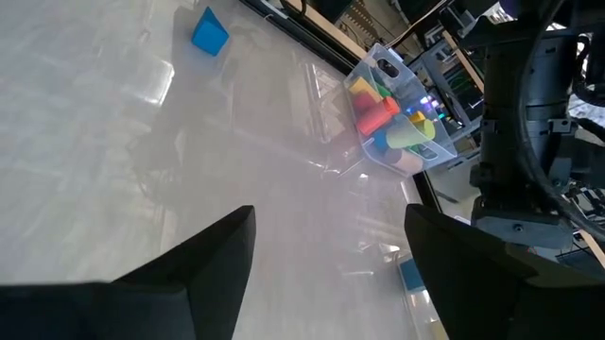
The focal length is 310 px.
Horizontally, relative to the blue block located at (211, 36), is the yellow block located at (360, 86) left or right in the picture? right
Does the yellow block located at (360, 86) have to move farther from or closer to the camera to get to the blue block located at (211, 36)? closer
